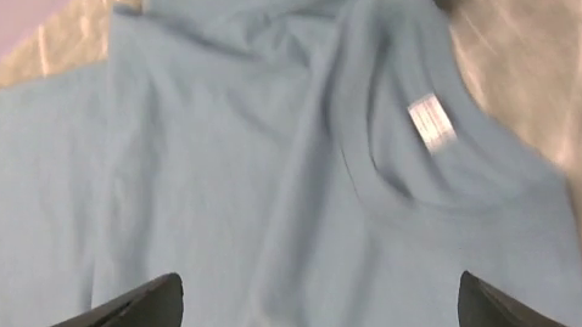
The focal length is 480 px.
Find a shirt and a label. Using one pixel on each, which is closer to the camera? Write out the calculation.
Shirt: pixel (301, 218), depth ≈ 35.7 cm
Label: pixel (431, 120), depth ≈ 32.1 cm
Compare the depths: 32.1 < 35.7
Closer: label
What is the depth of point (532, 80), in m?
0.298
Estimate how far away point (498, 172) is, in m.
0.307
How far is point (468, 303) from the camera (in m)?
0.137
